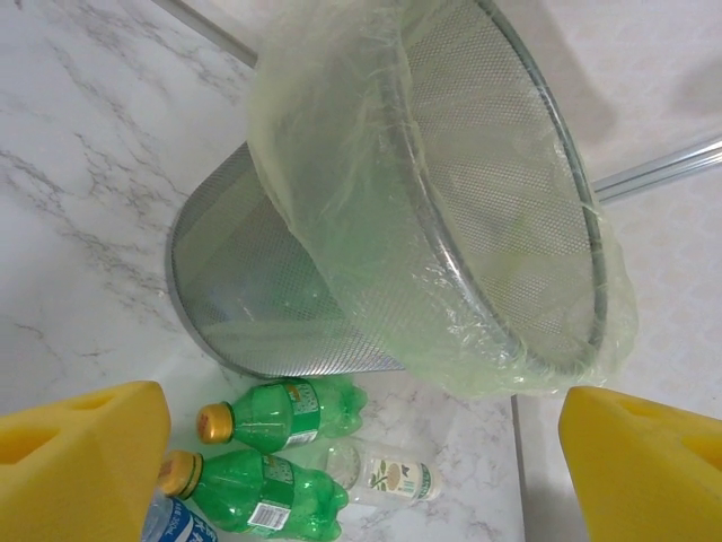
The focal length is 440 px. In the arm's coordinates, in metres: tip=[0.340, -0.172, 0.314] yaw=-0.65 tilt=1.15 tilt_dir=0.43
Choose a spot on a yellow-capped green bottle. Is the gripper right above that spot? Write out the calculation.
Yellow-capped green bottle: pixel (284, 412)
Where the gripper would land: (29, 440)
Gap right in the picture: about 0.159 m
Gap up in the picture: about 0.028 m
Picture right, in the arm's axes = (cos(yaw), sin(yaw)) = (cos(-0.65), sin(-0.65)) = (0.796, -0.605)
Picture up, in the arm's axes = (-sin(yaw), cos(yaw)) = (0.605, 0.796)
Move = gap right * picture right + gap up * picture up = 0.159 * (0.796, -0.605) + 0.028 * (0.605, 0.796) = (0.144, -0.074) m
Target = tip + move = (0.340, -0.172) + (0.144, -0.074) = (0.484, -0.246) m
Distance to move = sqrt(0.144^2 + (-0.074)^2) = 0.162 m
Lined up (within 0.02 m)? 0.162 >= 0.02, so no
